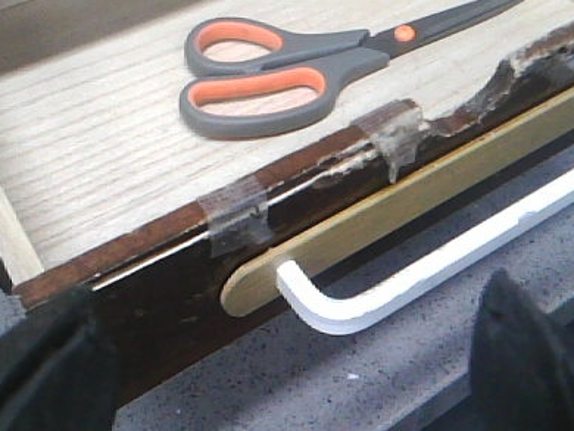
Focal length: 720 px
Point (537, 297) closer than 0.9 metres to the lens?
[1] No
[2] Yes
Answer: 2
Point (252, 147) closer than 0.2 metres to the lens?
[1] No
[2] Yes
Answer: 1
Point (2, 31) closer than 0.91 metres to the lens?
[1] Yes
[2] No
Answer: 1
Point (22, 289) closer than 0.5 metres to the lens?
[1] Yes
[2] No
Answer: 1
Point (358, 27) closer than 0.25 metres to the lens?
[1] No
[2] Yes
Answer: 1
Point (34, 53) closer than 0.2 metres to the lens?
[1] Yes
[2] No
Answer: 2
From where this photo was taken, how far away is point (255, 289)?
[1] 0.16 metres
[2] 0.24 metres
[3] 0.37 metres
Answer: 2
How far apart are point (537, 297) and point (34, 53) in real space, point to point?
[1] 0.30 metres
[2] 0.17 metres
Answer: 1
